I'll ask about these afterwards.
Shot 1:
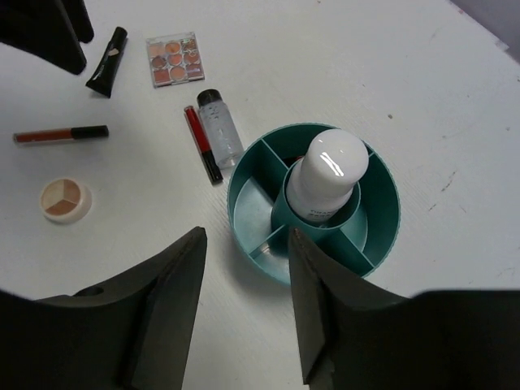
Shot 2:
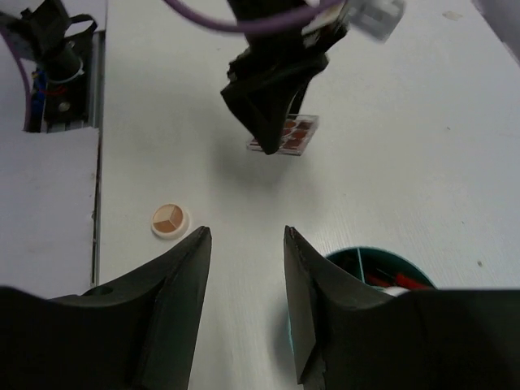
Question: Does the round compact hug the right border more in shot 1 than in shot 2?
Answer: no

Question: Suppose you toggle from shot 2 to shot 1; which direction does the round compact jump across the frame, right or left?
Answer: left

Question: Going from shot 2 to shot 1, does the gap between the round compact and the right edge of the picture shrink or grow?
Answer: grow

